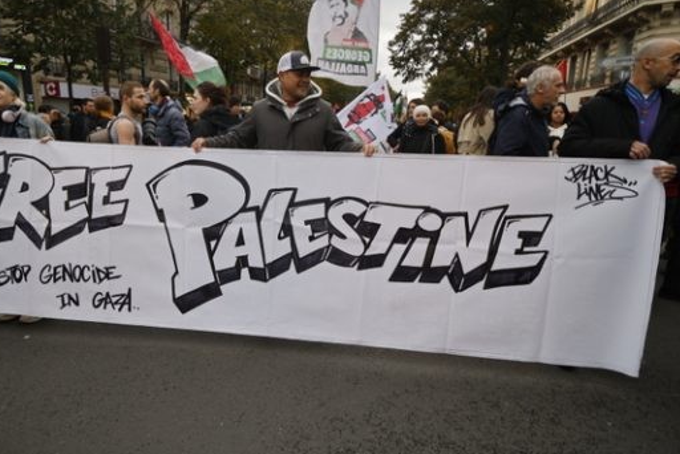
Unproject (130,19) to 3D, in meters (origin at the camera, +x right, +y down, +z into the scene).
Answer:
(-9.16, -9.09, 17.71)

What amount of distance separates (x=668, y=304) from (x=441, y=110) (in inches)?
235

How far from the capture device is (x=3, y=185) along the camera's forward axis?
2.94 metres

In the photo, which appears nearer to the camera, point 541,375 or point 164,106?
point 541,375

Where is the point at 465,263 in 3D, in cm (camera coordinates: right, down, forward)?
(78, 23, 301)

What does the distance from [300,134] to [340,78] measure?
3512mm

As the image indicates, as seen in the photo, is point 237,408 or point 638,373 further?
point 638,373

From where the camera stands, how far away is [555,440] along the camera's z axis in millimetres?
2528

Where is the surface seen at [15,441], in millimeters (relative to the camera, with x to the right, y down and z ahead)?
(-1635, 1081, 2039)

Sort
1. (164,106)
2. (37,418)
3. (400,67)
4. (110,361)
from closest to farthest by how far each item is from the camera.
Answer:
1. (37,418)
2. (110,361)
3. (164,106)
4. (400,67)

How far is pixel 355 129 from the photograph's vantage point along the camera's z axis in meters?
6.70

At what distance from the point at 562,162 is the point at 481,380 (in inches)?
57.3

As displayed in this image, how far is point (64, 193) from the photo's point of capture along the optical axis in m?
2.97

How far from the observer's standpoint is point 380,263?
3013mm

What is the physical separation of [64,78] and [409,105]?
23412mm

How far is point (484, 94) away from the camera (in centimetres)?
550

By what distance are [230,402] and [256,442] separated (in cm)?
35

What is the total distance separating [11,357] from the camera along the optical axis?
2.72 metres

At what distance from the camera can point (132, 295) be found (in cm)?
305

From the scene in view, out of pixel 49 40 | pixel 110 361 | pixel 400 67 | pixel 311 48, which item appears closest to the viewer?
pixel 110 361

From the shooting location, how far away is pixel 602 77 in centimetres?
3220

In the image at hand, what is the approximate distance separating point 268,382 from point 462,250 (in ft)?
4.92

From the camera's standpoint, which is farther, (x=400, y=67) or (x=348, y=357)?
(x=400, y=67)
